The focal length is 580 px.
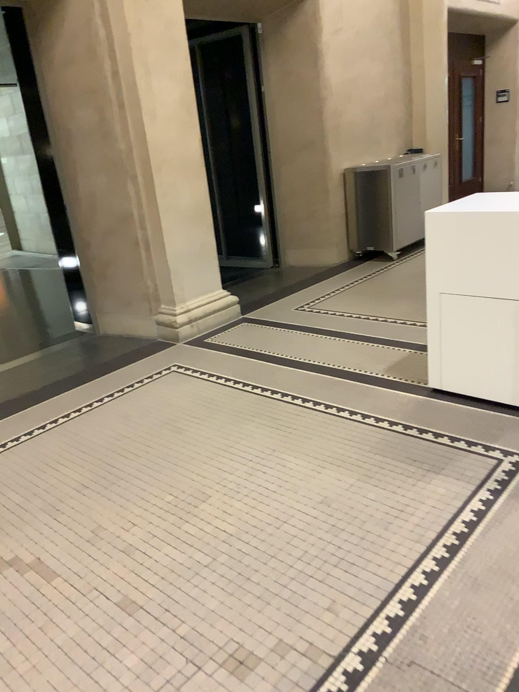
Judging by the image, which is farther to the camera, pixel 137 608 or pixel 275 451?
pixel 275 451

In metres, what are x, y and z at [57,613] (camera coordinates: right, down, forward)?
(-0.69, 0.94, 1.97)

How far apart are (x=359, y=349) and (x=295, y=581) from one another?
2.19 m

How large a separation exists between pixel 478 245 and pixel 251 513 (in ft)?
5.33

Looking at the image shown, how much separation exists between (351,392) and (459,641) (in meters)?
1.75

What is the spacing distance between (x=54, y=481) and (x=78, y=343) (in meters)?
2.18

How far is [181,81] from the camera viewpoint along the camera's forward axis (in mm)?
4238

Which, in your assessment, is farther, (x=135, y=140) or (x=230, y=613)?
(x=135, y=140)

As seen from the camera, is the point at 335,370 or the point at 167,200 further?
the point at 167,200

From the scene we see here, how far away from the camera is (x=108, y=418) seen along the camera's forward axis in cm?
338

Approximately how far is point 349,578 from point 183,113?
11.7ft

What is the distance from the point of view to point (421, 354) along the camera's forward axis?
376 centimetres

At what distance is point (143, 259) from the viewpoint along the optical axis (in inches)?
180

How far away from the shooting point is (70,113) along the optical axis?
171 inches

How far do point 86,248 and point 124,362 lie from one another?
1.09m

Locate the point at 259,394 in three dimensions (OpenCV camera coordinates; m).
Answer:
(0.01, 0.34, 3.45)

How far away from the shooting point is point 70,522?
2455 mm

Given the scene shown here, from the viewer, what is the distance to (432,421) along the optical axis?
2.90 m

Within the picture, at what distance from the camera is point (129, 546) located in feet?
7.40

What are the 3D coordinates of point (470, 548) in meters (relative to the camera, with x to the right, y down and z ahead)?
(0.74, 0.74, 2.02)

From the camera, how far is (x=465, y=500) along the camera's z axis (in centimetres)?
226

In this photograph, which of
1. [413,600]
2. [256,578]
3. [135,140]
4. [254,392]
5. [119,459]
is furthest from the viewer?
[135,140]

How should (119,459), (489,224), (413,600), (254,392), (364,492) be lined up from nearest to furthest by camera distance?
(413,600) < (364,492) < (489,224) < (119,459) < (254,392)
